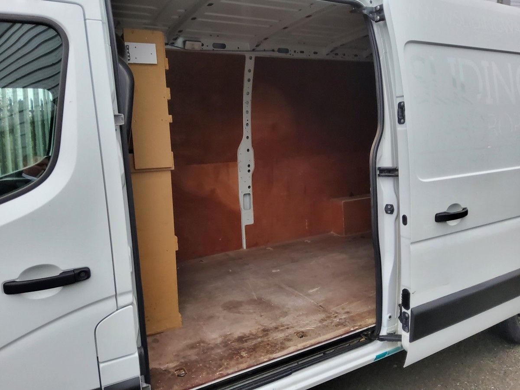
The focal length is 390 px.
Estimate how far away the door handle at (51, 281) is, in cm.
120.6
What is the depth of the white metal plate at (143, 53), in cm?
196.0
